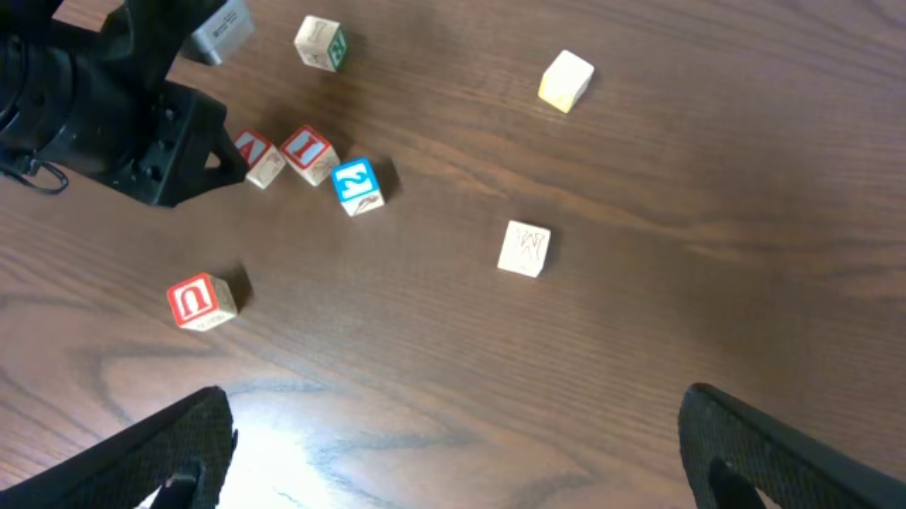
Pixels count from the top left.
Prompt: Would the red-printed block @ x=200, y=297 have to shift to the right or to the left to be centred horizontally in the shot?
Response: right

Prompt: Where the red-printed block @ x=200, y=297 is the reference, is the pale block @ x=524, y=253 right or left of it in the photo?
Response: right

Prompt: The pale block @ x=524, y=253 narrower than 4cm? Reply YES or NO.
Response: YES

